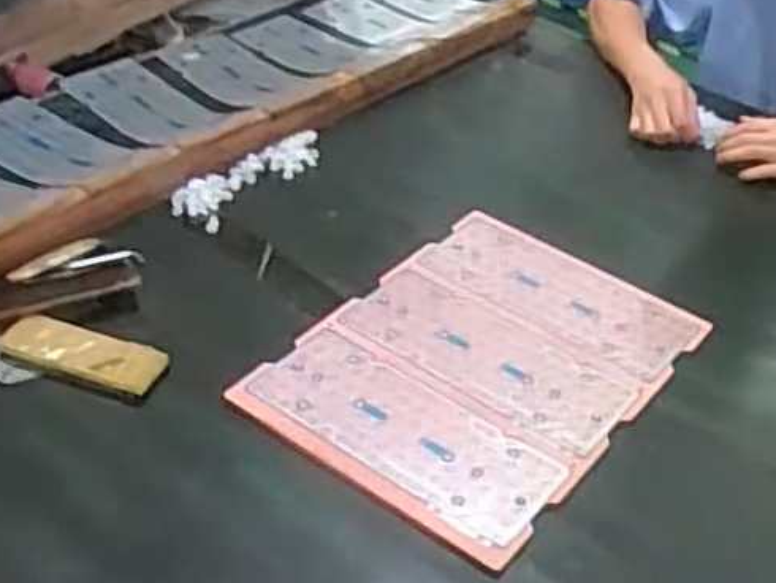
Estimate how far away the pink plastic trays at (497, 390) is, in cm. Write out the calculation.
Edge pixels: (225, 400), (709, 324)
Physical size ≈ 45.7 cm
Apparent size = √((709 − 225)² + (400 − 324)²) = 490 px
Focal length ≈ 1020 px
Depth = focal length × physical size / apparent size = 1020 × 45.7 / 490 = 95.1 cm
